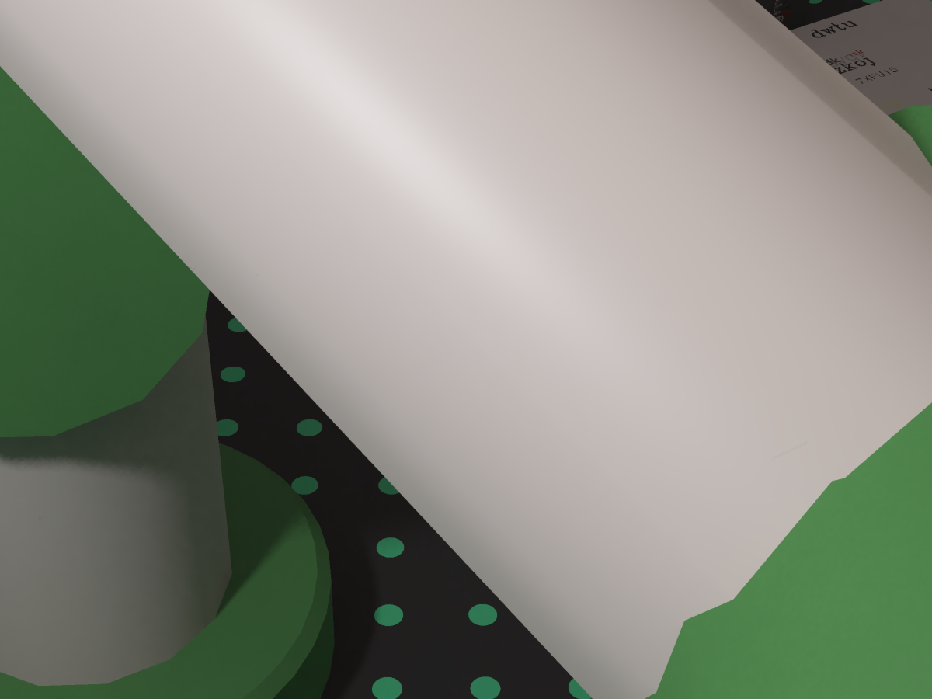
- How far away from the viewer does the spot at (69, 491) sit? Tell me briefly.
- Seen from the camera, the spot at (69, 491) lies at a depth of 43.1 cm.
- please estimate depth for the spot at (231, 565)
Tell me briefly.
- Relative to the camera, the spot at (231, 565) sits at a depth of 51.3 cm.
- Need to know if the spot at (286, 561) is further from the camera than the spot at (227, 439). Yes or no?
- No.
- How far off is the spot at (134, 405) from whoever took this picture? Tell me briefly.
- Relative to the camera, the spot at (134, 405) sits at a depth of 42.5 cm.
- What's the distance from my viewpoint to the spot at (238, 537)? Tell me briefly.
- The distance from the camera to the spot at (238, 537) is 52.3 cm.
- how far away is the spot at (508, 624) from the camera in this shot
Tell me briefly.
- The spot at (508, 624) sits 54.3 cm from the camera.
